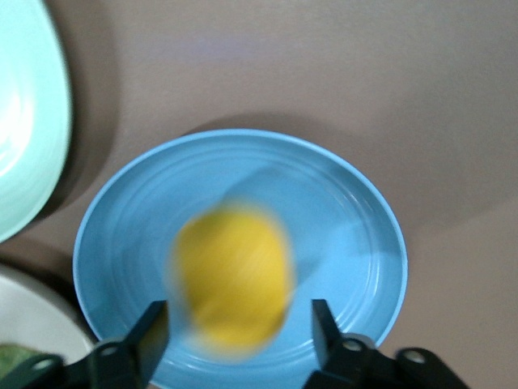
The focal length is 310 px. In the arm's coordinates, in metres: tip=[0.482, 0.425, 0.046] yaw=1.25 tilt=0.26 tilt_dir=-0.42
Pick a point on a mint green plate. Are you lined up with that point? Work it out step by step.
Mint green plate: pixel (28, 121)
Going straight down, the gripper lands at: (244, 268)
Error right in the picture ≈ -0.120 m
Error up in the picture ≈ 0.091 m
Picture right, in the arm's axes = (cos(yaw), sin(yaw)) = (cos(1.25), sin(1.25)) = (0.315, 0.949)
Picture up, in the arm's axes = (-sin(yaw), cos(yaw)) = (-0.949, 0.315)
Move = error right × picture right + error up × picture up = -0.120 × (0.315, 0.949) + 0.091 × (-0.949, 0.315) = (-0.124, -0.085) m
Goal = tip + move = (0.482, 0.425) + (-0.124, -0.085) = (0.358, 0.340) m
Length of the move = √((-0.124)² + (-0.085)²) = 0.150 m
Lined up (within 0.02 m)? 0.150 ≥ 0.02, so no
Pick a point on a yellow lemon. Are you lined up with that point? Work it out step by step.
Yellow lemon: pixel (233, 276)
Going straight down, the gripper lands at: (244, 268)
Error right in the picture ≈ -0.009 m
Error up in the picture ≈ -0.006 m
Picture right, in the arm's axes = (cos(yaw), sin(yaw)) = (cos(1.25), sin(1.25)) = (0.315, 0.949)
Picture up, in the arm's axes = (-sin(yaw), cos(yaw)) = (-0.949, 0.315)
Move = error right × picture right + error up × picture up = -0.009 × (0.315, 0.949) + (-0.006) × (-0.949, 0.315) = (0.003, -0.010) m
Goal = tip + move = (0.482, 0.425) + (0.003, -0.010) = (0.485, 0.415) m
Length of the move = √(0.003² + (-0.010)²) = 0.010 m
Lined up (within 0.02 m)? 0.010 < 0.02, so yes
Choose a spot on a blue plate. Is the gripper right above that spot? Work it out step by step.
Blue plate: pixel (348, 244)
Going straight down, the gripper lands at: (244, 268)
Error right in the picture ≈ 0.065 m
Error up in the picture ≈ 0.015 m
Picture right, in the arm's axes = (cos(yaw), sin(yaw)) = (cos(1.25), sin(1.25)) = (0.315, 0.949)
Picture up, in the arm's axes = (-sin(yaw), cos(yaw)) = (-0.949, 0.315)
Move = error right × picture right + error up × picture up = 0.065 × (0.315, 0.949) + 0.015 × (-0.949, 0.315) = (0.006, 0.066) m
Goal = tip + move = (0.482, 0.425) + (0.006, 0.066) = (0.488, 0.491) m
Length of the move = √(0.006² + 0.066²) = 0.066 m
Lined up (within 0.02 m)? 0.066 ≥ 0.02, so no
